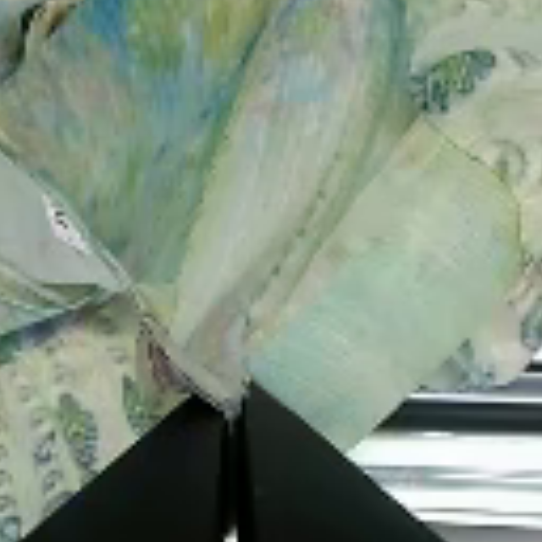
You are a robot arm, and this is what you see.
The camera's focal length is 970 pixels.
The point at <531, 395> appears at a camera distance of 0.360 meters.
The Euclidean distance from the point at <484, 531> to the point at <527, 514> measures 0.017 meters.
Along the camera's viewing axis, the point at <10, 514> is 0.394 meters out.
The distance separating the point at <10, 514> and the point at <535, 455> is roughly 0.210 meters.
